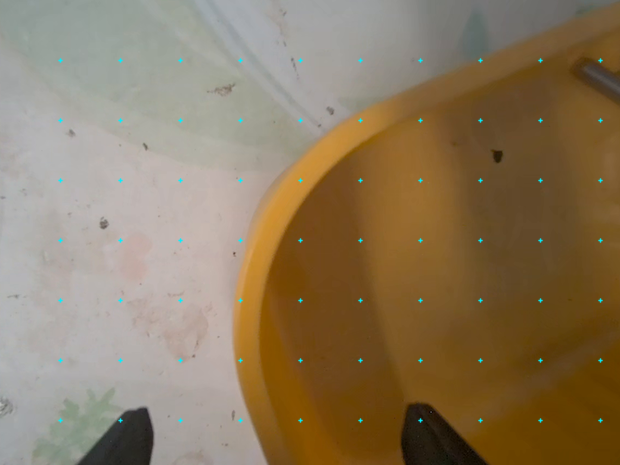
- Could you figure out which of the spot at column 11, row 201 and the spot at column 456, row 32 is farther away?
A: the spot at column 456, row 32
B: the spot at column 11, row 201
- A: the spot at column 456, row 32
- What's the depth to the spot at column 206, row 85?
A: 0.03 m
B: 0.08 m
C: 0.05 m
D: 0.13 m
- D: 0.13 m
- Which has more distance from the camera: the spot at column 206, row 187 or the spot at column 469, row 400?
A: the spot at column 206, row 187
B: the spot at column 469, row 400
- B: the spot at column 469, row 400
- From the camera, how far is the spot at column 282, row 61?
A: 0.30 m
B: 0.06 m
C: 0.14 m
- C: 0.14 m
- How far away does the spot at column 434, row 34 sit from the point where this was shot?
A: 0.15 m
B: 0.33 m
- A: 0.15 m
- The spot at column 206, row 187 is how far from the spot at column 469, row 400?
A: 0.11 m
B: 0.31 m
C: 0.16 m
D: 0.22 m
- C: 0.16 m
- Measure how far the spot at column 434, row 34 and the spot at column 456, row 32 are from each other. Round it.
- 0.01 m
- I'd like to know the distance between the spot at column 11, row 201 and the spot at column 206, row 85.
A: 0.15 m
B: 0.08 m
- B: 0.08 m
